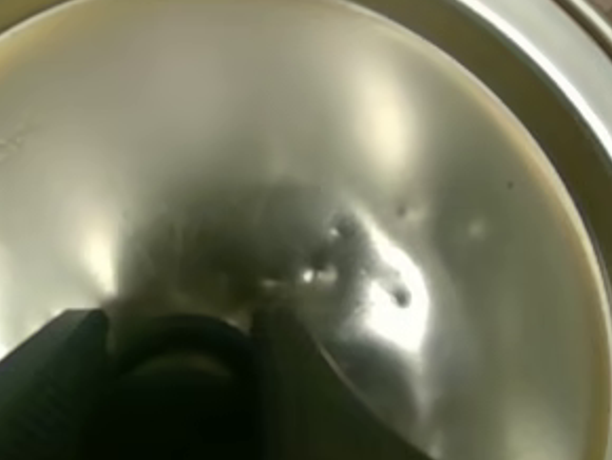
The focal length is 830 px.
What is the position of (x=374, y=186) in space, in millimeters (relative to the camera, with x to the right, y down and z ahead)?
(11, -8, 139)

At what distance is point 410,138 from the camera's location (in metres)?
0.14

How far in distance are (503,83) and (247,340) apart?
0.06 meters

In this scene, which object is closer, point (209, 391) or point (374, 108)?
point (209, 391)

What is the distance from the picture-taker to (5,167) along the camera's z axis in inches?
5.46

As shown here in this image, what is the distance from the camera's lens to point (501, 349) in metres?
0.14

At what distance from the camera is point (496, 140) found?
0.14 meters

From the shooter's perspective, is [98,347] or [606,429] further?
[606,429]

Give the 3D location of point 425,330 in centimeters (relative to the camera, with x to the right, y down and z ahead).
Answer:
(2.0, 1.6, 14.1)

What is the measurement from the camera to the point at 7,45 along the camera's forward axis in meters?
0.14

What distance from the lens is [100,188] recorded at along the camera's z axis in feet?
0.45

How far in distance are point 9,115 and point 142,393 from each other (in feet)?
0.19

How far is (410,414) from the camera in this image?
141 mm

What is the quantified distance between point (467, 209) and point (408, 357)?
0.03 metres

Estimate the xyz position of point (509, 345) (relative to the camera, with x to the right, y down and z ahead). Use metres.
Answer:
(0.034, 0.019, 0.141)

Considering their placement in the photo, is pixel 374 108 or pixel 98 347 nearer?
pixel 98 347

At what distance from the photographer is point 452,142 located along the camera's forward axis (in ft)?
0.45

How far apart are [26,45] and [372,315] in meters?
0.07

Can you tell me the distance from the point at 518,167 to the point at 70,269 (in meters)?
0.08

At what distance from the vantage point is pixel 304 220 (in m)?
0.14
